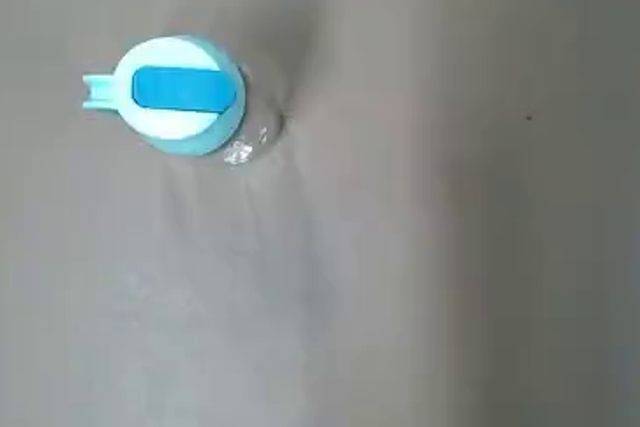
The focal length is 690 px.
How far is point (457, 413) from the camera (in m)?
0.572
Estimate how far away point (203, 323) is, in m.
0.568
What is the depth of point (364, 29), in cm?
54.2
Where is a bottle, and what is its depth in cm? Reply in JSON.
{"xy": [194, 101], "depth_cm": 35.5}
